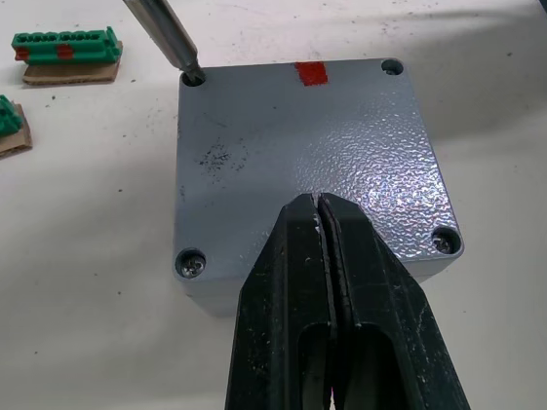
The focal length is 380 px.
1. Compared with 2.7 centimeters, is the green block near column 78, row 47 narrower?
yep
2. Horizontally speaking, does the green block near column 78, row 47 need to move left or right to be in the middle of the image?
right
